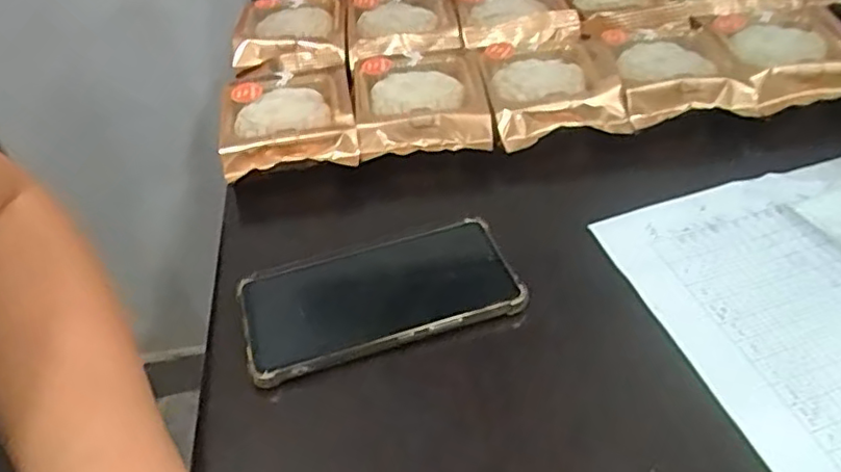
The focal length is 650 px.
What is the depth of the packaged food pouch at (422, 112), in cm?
51.3
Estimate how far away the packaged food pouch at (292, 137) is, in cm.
50.7
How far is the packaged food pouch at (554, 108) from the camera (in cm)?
50.8
